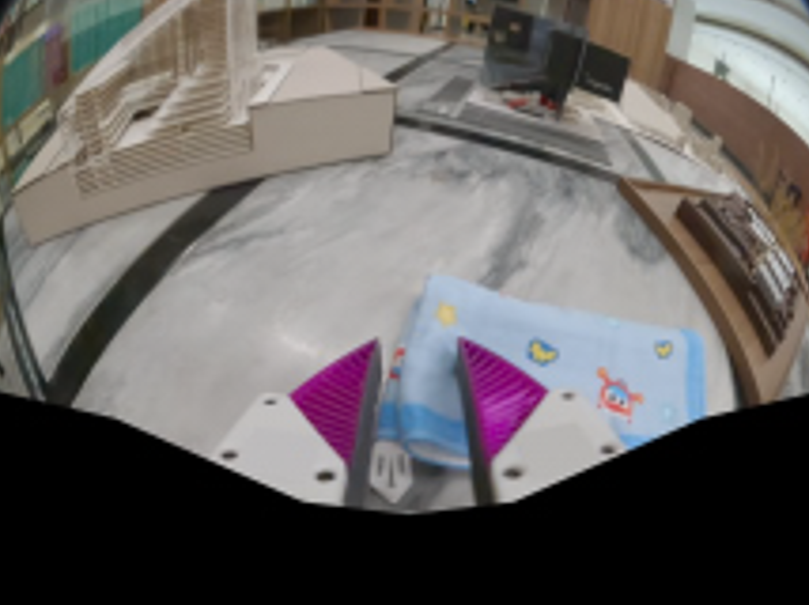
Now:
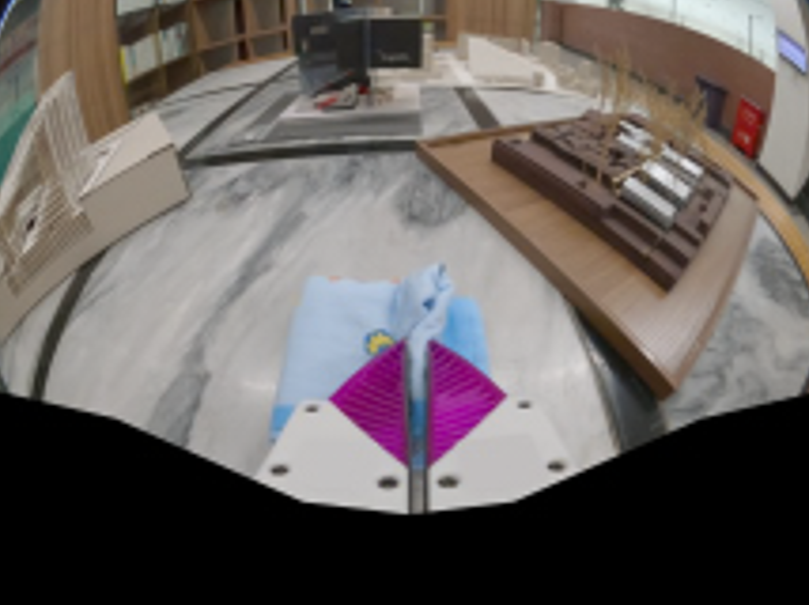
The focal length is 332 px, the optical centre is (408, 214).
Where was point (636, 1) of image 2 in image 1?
[740, 77]
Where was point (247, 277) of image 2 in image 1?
[502, 270]
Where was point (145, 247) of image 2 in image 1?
[334, 194]
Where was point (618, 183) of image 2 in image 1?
[754, 264]
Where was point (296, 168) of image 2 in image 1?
[511, 162]
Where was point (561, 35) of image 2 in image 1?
[670, 92]
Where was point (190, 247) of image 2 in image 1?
[411, 214]
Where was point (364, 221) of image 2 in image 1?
[598, 241]
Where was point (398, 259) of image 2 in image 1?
[634, 286]
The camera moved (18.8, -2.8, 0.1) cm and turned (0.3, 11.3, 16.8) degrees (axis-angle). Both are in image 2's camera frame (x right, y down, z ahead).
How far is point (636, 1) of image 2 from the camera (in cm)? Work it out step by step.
Match in image 1: (740, 77)
Lens distortion: too large to triangulate
Depth by eye ≈ 367.9 cm
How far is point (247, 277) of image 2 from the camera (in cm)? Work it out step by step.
Match in image 1: (502, 270)
Lens distortion: too large to triangulate
Depth by eye ≈ 28.2 cm
